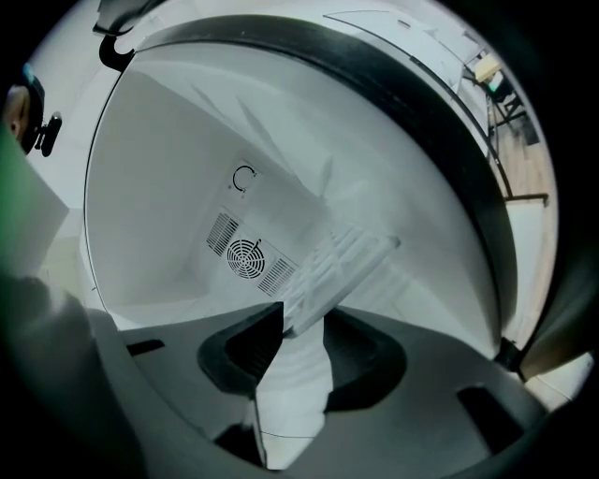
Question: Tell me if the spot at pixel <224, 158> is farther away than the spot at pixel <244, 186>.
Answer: Nope

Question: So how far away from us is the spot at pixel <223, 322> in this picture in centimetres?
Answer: 6.2 centimetres

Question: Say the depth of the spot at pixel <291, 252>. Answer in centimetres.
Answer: 24.7 centimetres

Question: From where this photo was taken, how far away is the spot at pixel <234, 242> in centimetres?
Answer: 25.4 centimetres

